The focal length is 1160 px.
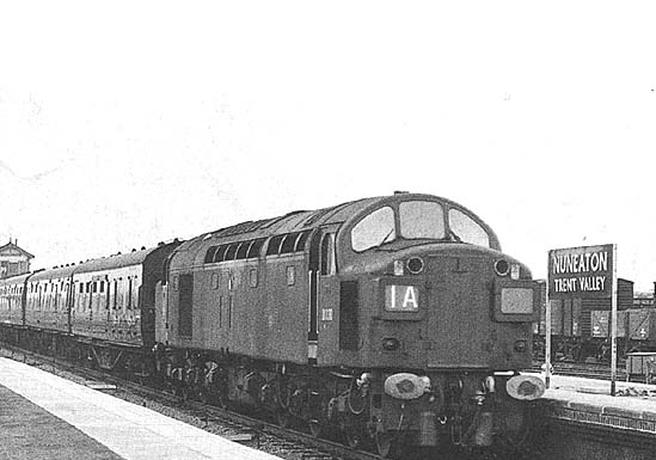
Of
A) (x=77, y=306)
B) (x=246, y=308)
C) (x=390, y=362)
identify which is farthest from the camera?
(x=77, y=306)

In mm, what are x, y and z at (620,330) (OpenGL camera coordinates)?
(11495, -3943, -45251)

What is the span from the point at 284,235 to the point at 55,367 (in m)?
23.8

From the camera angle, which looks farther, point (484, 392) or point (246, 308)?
point (246, 308)

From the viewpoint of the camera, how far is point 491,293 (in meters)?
16.2

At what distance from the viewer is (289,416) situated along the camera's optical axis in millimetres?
20268

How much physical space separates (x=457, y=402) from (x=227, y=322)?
6942 millimetres

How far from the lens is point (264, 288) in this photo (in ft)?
63.8

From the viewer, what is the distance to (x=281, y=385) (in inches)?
778

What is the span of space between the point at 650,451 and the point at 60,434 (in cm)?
782

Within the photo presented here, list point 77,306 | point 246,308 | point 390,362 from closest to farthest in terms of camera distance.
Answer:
1. point 390,362
2. point 246,308
3. point 77,306

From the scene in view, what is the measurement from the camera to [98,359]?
38.4 m

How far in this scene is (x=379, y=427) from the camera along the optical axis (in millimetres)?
15594

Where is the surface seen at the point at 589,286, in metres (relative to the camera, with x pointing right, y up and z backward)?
(5.13, -1.10, -22.63)

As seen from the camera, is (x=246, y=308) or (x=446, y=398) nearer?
(x=446, y=398)

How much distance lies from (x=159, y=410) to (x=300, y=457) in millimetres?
7972

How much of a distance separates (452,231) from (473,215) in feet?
1.72

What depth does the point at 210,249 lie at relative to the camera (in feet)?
77.6

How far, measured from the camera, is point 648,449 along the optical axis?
15.3 m

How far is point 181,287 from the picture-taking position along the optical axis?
25527 millimetres

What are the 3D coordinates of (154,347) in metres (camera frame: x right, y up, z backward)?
(-4.27, -2.89, -28.79)

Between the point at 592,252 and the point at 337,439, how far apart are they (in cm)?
698

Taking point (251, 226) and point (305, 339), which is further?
point (251, 226)
